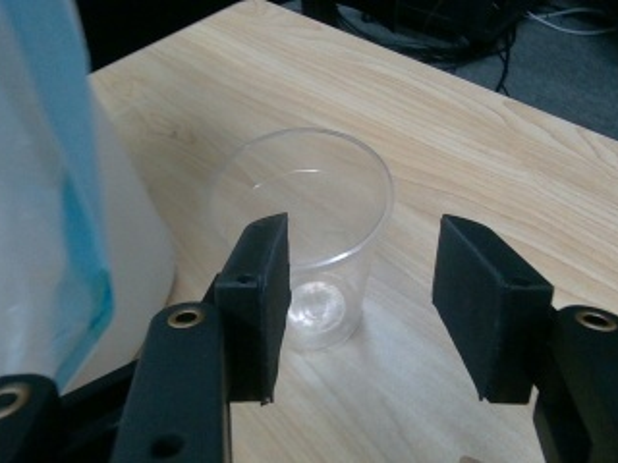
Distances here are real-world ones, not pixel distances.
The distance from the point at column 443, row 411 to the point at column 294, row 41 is 0.354 m.
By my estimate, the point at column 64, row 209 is 0.124 m from the camera.
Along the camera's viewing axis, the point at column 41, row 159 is 0.111 m out.
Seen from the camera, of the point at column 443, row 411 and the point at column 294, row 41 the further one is the point at column 294, row 41.
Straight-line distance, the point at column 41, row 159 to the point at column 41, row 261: 0.028 m.
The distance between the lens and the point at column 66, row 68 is 0.117 m.
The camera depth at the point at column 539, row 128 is 0.302 m.
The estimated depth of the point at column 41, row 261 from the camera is 0.117 m.
